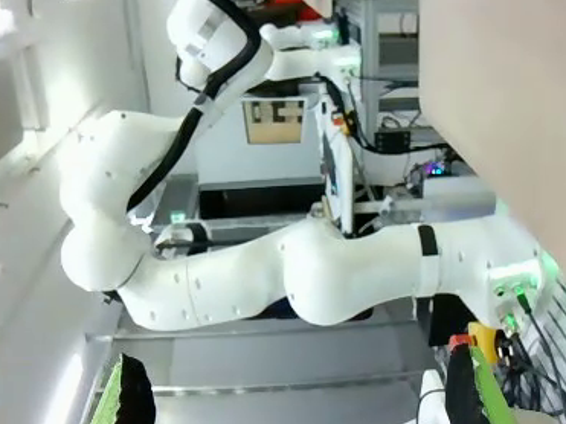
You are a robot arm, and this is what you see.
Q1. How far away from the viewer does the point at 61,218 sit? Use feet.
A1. 11 ft.

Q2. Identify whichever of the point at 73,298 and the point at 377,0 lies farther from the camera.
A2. The point at 73,298.

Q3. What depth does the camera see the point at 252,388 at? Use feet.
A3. 11 ft.

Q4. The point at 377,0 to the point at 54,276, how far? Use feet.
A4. 8 ft.

